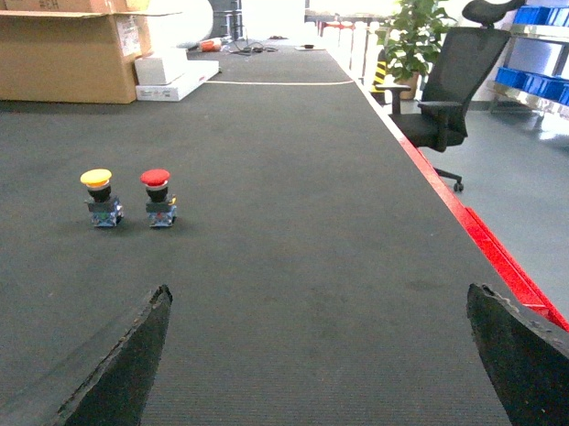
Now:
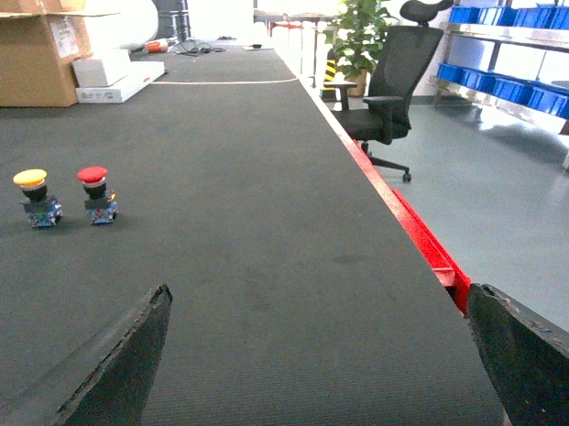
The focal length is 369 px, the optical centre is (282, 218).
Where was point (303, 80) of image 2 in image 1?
[357, 82]
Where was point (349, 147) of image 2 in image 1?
[413, 157]
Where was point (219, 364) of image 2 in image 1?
[287, 397]
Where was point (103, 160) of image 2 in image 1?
[162, 160]
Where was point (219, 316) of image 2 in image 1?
[285, 341]
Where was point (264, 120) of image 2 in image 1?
[321, 124]
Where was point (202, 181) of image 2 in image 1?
[261, 187]
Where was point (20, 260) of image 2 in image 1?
[83, 261]
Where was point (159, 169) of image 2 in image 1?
[217, 172]
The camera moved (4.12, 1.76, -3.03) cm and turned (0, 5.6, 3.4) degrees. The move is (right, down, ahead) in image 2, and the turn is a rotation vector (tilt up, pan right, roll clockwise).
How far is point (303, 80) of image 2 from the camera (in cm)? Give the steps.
Match in image 1: (357, 82)
Lens distortion: small
Without the rotation = (357, 82) rotated by (0, -5.6, -3.4) degrees = (312, 81)
Shift in x = 312 - 303 = 9 px, too small to triangulate
Depth by eye ~ 148.8 cm
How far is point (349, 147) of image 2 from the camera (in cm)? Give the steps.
Match in image 1: (413, 157)
Lens distortion: small
Without the rotation = (413, 157) rotated by (0, -5.6, -3.4) degrees = (370, 152)
Shift in x = 370 - 349 = 21 px
Pixels from centre = 370 - 282 = 88 px
Depth = (focal length * move right - pixels from centre * move ahead) / shift = (369 * 4.12 - 88 * (-3.03)) / 21 = (1520.28 - (-266.64)) / 21 = 1786.92 / 21 = 85.1 cm
